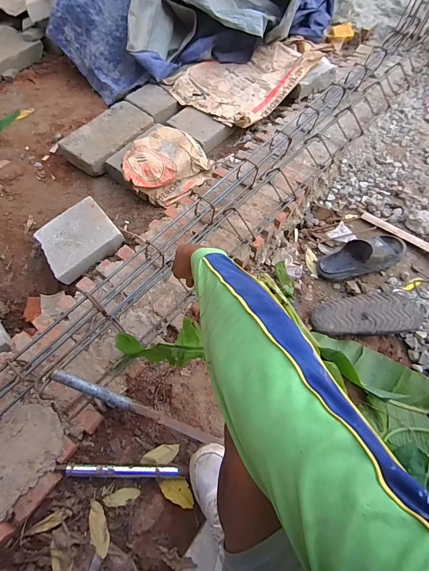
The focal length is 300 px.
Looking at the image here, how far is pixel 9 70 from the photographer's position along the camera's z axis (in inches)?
51.86

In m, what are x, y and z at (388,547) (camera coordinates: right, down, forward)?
(0.094, 0.142, 0.181)

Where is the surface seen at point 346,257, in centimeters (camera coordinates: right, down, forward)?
(43.2, -9.7, 101.8)

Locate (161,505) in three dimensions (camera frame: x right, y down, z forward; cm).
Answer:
(-11.1, 44.8, 64.0)

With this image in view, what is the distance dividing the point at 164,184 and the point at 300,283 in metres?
0.573

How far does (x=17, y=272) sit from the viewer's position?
981 millimetres

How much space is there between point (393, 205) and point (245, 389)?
1.127m

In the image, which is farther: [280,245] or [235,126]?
[235,126]

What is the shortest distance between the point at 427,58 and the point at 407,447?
1780 millimetres

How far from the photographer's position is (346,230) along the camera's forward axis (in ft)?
3.536

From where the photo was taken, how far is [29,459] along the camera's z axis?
0.628m

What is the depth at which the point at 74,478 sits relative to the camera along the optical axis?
65.0 cm

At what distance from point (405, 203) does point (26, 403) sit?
4.415ft

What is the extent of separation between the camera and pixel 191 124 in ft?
3.812

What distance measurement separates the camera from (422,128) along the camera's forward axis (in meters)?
1.294

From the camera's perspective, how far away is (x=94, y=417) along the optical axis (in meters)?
0.672

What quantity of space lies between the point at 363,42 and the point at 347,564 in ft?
7.075

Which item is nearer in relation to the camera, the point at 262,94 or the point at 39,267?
the point at 39,267

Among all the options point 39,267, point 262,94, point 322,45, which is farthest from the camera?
point 322,45

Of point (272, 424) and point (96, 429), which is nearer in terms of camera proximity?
point (272, 424)

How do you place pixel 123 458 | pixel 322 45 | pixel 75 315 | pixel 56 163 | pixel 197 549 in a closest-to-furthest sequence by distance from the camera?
pixel 197 549, pixel 123 458, pixel 75 315, pixel 56 163, pixel 322 45

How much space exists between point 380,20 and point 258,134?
1.190 m

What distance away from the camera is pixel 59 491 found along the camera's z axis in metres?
0.642
